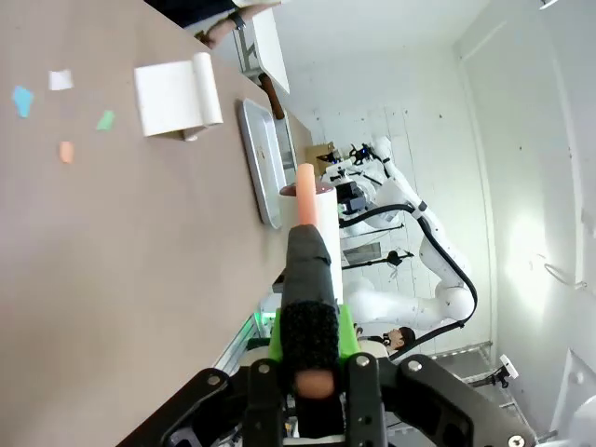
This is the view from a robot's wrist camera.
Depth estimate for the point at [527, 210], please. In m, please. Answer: 2.59 m
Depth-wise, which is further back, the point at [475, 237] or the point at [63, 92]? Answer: the point at [475, 237]
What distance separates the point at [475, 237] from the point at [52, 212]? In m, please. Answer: 4.23 m
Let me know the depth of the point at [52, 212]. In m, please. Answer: 0.25 m
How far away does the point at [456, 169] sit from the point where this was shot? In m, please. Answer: 3.70 m
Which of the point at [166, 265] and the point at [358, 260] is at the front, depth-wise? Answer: the point at [166, 265]
